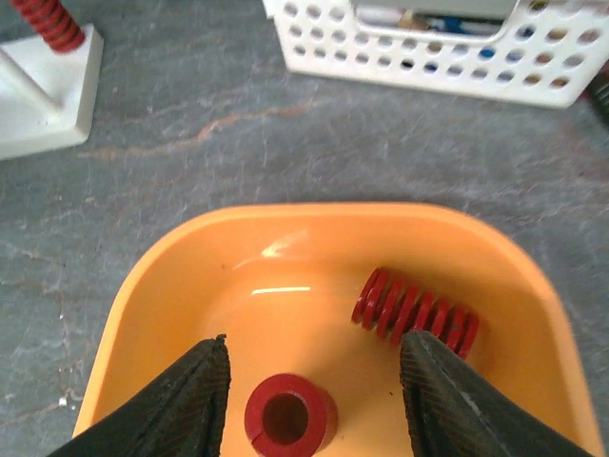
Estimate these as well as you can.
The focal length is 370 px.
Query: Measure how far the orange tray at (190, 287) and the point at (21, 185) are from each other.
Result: about 7.3 inches
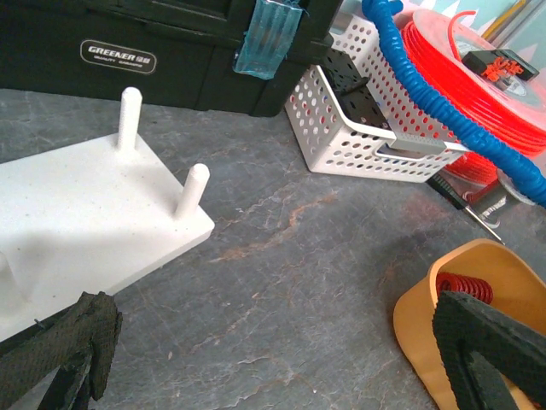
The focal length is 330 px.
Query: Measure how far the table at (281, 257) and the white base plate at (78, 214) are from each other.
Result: about 6.4 inches
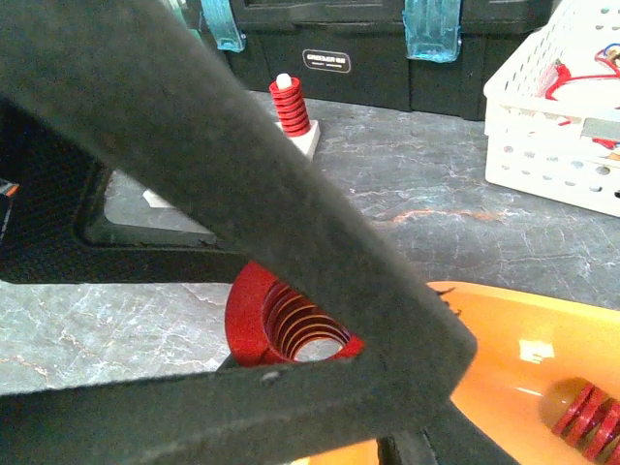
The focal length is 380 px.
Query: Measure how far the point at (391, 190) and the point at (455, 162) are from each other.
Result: about 2.5 inches
